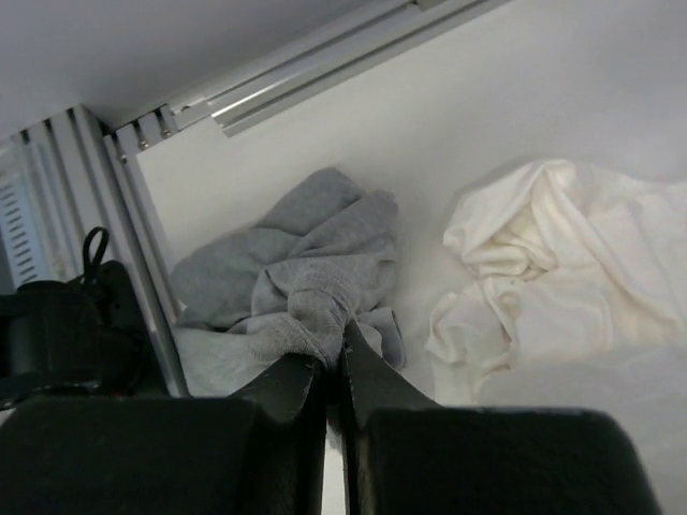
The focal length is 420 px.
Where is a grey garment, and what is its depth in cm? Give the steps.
Location: (341, 252)
Edges: (229, 331), (395, 221)
Size in the image = sqrt((395 - 229)**2 + (331 - 221)**2) = 199 px
True size ~ 17.3 cm
Distance = focal length * true size / size in the image = 420 * 17.3 / 199 = 36.5 cm
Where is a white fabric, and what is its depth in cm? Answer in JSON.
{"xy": [573, 249], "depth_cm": 33.1}
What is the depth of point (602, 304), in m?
0.302
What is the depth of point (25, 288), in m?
0.297
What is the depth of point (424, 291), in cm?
38.7
